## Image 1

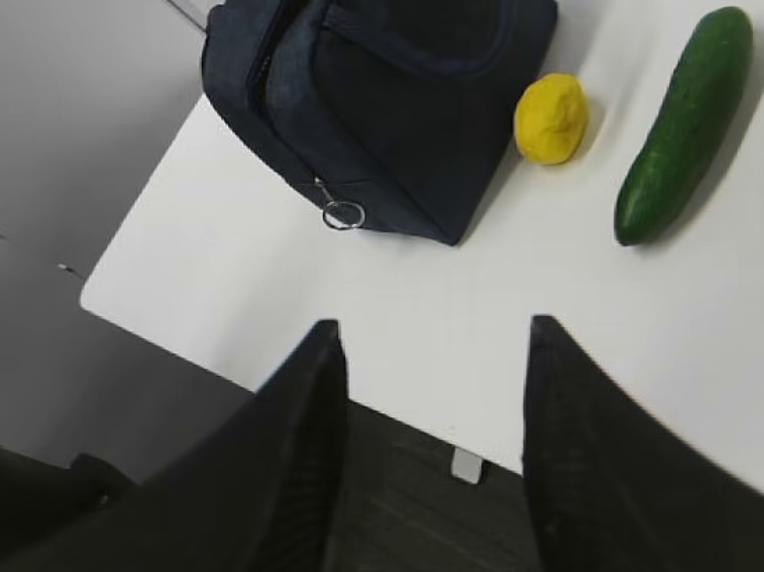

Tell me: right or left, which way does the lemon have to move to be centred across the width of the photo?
left
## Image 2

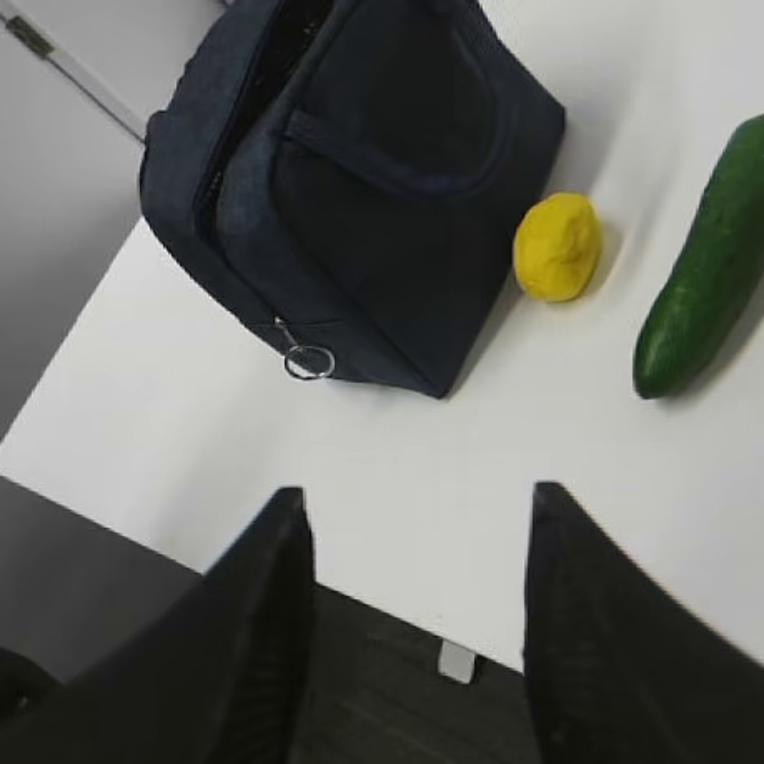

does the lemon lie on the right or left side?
right
